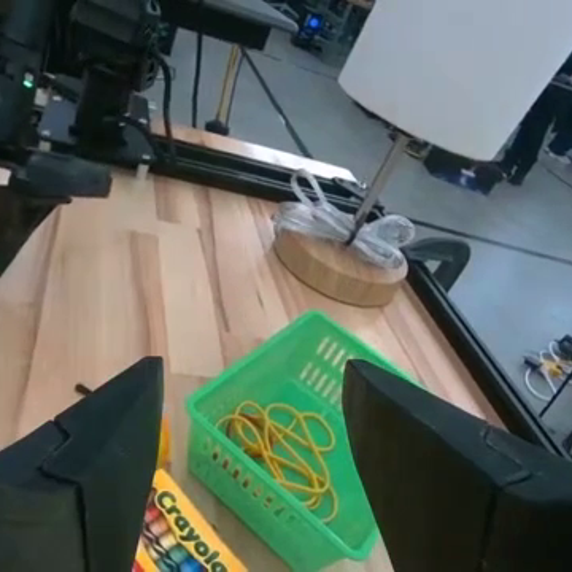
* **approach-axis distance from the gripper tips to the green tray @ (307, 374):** 24.2 cm
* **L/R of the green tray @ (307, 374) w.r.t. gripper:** Right
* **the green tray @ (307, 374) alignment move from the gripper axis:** 5.6 cm right; 13.8 cm down
